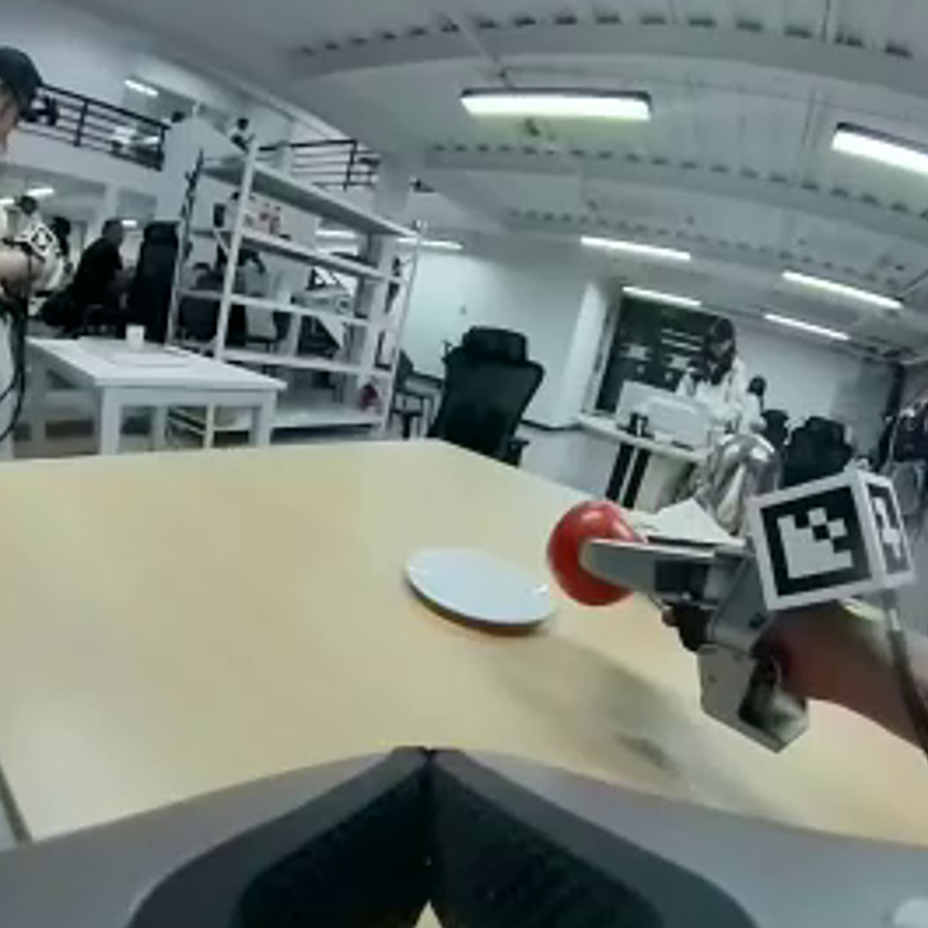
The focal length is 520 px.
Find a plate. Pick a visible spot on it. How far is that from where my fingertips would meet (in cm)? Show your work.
Where the fingertips would meet: at (451, 738), depth ≈ 11.0 cm
Plate: at (474, 586), depth ≈ 51.2 cm
Forward = object depth - fingertip depth = 51.2 - 11.0 = 40.2 cm
Right of the fingertips ≈ 5.0 cm
Down from the fingertips ≈ 3.6 cm
Straight-line distance = √(forward² + right² + down²) = √(40.2² + 5.0² + 3.6²) = 40.7 cm
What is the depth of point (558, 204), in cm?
484.1
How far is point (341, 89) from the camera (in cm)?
347.6
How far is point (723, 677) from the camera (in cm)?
28.9
